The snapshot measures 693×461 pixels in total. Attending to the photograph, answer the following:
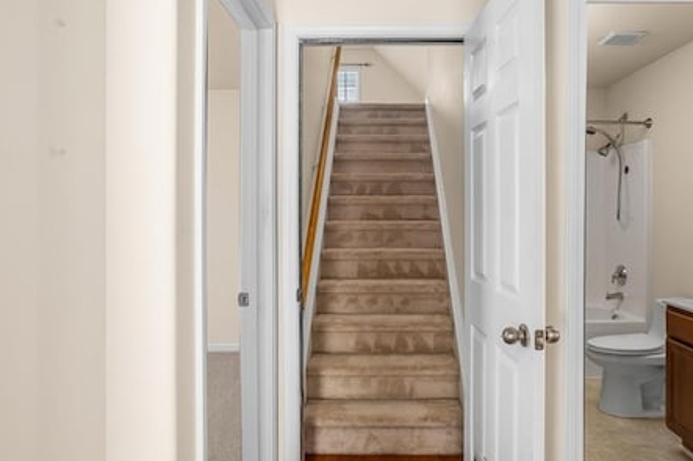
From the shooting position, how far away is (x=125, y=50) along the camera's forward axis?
51.9 inches

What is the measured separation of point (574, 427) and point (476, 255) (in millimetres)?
745

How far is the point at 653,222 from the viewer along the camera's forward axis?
439cm

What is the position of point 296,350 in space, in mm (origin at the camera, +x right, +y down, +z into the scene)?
(-219, 536, 2622)

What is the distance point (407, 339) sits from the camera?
12.0 ft

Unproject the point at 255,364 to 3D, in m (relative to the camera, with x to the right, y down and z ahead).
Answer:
(-0.38, 0.57, 2.50)

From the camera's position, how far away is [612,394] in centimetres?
365

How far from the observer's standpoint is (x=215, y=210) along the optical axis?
6.14 meters

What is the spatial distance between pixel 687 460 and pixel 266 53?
9.47 feet

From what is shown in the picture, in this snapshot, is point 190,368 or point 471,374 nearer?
point 190,368

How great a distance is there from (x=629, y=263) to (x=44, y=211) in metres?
4.53

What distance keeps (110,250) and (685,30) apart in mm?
3667

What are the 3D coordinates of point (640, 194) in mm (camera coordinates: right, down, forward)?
(2298, -281, 4497)

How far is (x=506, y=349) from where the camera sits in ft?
6.31

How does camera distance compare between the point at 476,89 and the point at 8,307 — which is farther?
the point at 476,89

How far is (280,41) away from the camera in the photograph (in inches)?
103

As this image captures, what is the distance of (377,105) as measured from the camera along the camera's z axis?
6.27 metres

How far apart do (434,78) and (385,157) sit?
0.83 metres

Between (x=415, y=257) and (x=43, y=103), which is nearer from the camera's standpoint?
(x=43, y=103)

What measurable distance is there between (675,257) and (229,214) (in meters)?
4.09

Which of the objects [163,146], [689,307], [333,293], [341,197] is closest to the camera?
[163,146]

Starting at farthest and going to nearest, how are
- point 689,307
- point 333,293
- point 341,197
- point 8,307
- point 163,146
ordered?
1. point 341,197
2. point 333,293
3. point 689,307
4. point 163,146
5. point 8,307

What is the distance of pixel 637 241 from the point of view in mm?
4566
